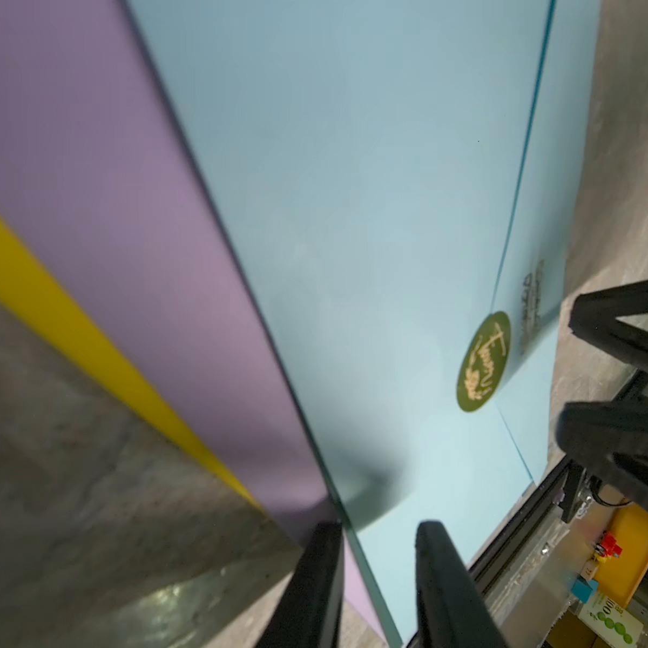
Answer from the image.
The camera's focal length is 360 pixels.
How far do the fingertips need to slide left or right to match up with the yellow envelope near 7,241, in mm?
I'd say 42 millimetres left.
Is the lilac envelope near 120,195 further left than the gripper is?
yes
